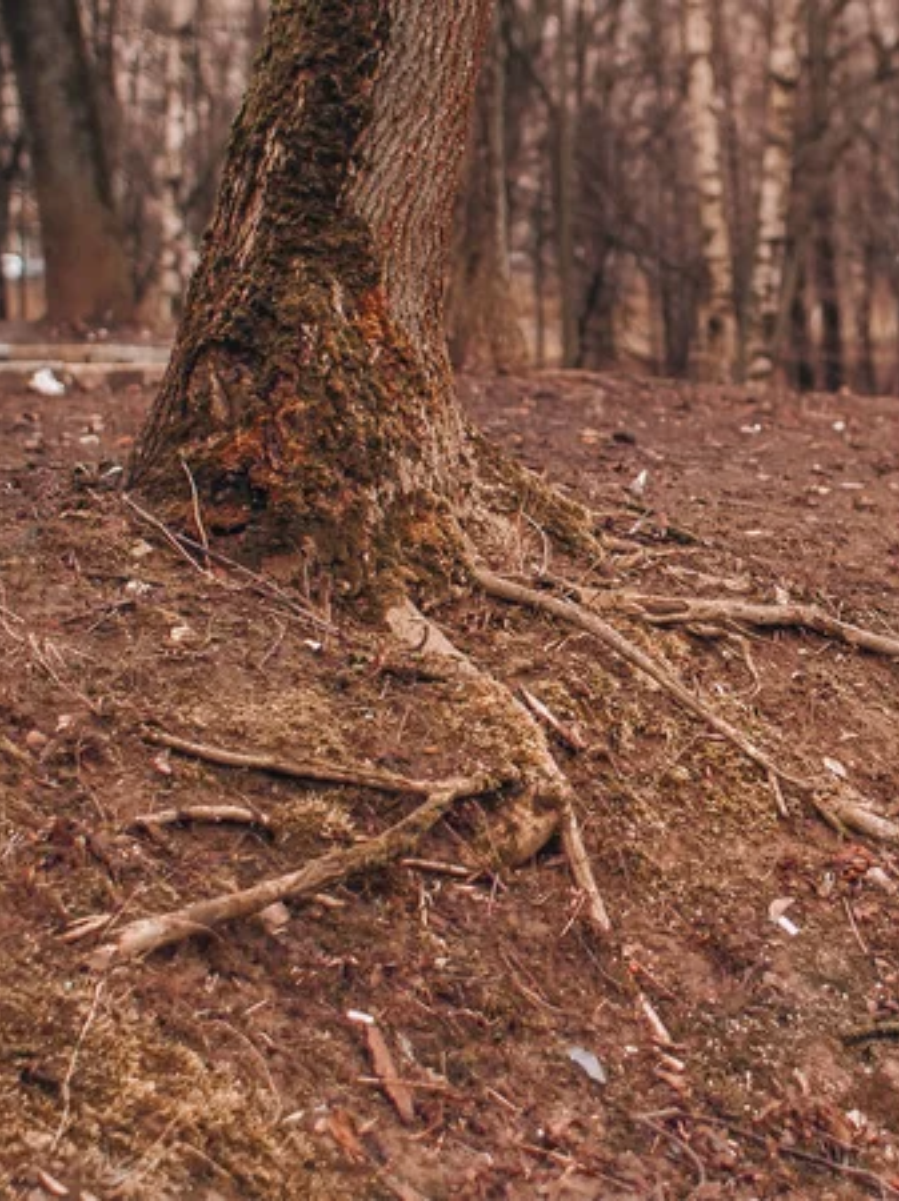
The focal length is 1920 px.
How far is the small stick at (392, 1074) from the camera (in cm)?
366.0
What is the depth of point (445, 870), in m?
4.242
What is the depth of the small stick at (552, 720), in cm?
480.9
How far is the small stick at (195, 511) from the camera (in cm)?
517.6
